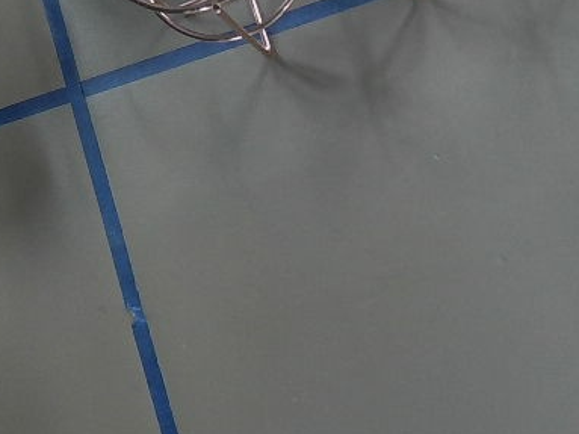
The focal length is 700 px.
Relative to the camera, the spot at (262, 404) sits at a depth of 15.9 in.
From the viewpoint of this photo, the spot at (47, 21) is 16.3 in away.
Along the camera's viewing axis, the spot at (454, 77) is 14.8 in out.
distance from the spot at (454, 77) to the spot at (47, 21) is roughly 9.4 in
